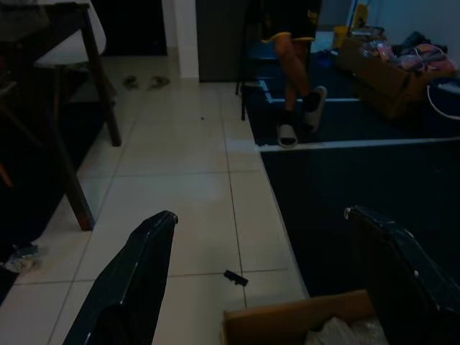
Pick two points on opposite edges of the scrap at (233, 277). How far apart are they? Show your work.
Real size ≈ 7.9 cm
Edge pixels: (223, 272), (246, 284)
Apparent size = √((246 - 223)² + (284 - 272)²) = 26 px
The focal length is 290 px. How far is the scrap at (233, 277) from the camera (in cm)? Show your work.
Depth = focal length · real size / apparent size = 290 · 7.9 / 26 = 88.1 cm
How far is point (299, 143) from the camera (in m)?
1.501
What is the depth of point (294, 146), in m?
1.475
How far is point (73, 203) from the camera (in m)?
0.943
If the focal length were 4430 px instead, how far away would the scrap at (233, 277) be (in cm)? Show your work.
Depth = focal length · real size / apparent size = 4430 · 7.9 / 26 = 1346.0 cm
